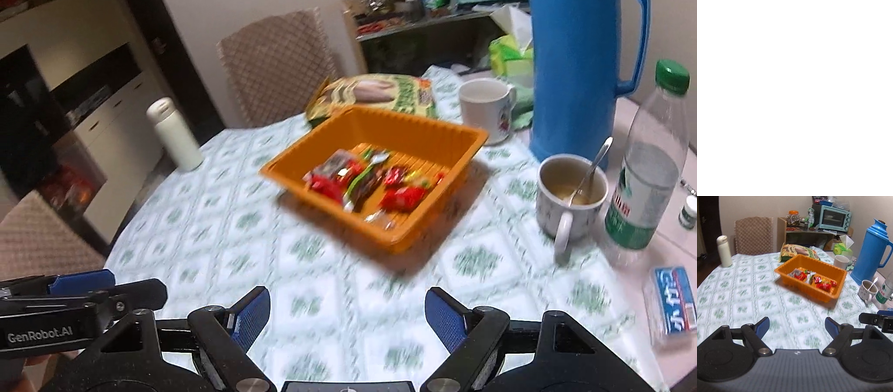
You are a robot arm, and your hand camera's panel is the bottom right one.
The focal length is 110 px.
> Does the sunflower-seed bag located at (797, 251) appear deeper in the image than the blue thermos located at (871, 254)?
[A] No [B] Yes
B
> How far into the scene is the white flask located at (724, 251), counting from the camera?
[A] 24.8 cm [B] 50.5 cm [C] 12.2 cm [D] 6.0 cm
B
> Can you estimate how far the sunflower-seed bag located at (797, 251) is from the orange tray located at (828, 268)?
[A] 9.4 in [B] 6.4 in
A
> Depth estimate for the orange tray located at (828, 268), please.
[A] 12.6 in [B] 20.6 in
B
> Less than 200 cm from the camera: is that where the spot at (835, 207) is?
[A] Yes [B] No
A
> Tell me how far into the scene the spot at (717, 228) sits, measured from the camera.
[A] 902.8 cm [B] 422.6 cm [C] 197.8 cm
C
